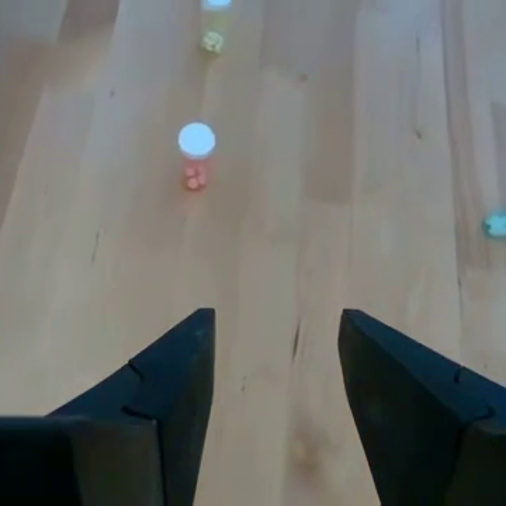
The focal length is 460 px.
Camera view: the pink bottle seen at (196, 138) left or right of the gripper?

Left

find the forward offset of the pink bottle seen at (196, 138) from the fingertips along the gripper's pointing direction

0.247m

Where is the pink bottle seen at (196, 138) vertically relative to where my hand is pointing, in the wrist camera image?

0.024m up

